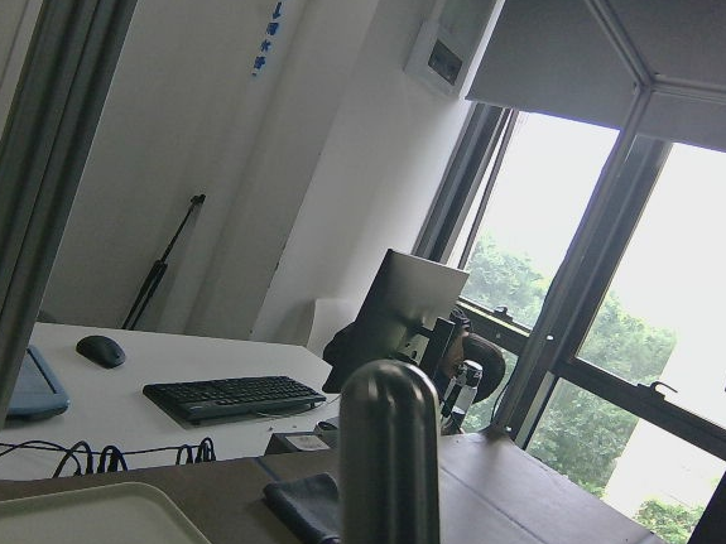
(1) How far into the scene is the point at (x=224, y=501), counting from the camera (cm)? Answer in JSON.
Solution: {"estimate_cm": 61.9}
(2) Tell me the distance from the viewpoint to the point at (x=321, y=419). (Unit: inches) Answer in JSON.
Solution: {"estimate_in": 43.0}
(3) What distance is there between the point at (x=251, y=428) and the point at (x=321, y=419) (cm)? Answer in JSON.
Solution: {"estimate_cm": 16.9}
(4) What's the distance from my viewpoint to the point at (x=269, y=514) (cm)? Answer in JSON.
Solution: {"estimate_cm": 63.7}
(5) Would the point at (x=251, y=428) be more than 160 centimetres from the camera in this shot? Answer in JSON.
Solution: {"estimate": false}
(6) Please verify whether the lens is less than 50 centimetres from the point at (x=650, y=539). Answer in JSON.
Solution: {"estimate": false}
